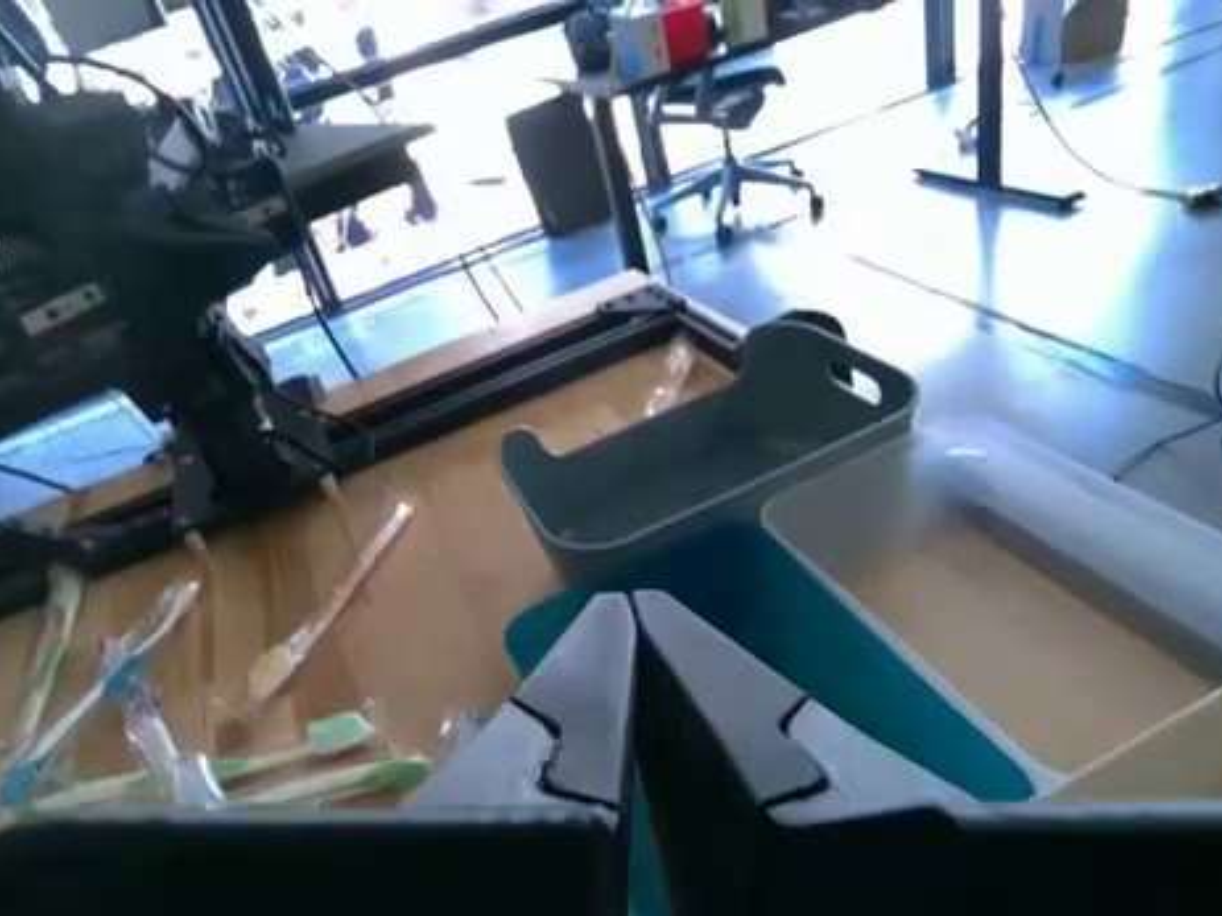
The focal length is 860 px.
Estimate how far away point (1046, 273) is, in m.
2.508
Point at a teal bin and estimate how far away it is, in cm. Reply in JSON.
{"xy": [729, 571], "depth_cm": 40.4}
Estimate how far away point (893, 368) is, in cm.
43.7
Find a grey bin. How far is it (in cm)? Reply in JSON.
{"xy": [682, 473], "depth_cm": 53.6}
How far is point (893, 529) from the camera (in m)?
0.432
